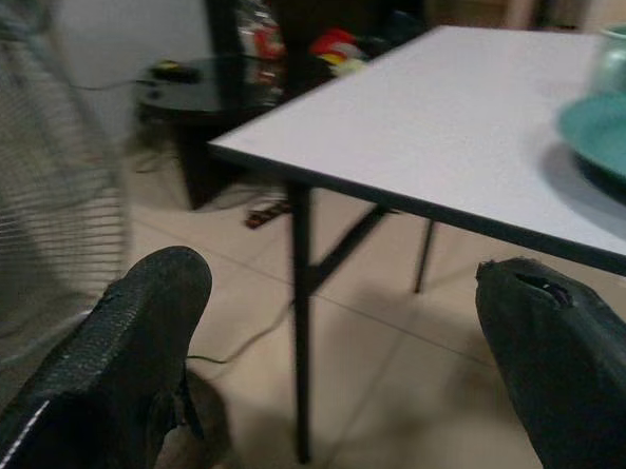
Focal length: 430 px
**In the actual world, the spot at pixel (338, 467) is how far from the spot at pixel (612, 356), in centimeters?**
85.2 cm.

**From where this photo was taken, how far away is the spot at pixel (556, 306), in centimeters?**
7.1 cm.

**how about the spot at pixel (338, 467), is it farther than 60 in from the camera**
No.

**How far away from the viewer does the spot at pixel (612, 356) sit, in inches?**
2.4 in.

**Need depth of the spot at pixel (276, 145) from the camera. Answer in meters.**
0.441 m.

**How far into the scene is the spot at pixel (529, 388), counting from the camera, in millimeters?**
76 mm.

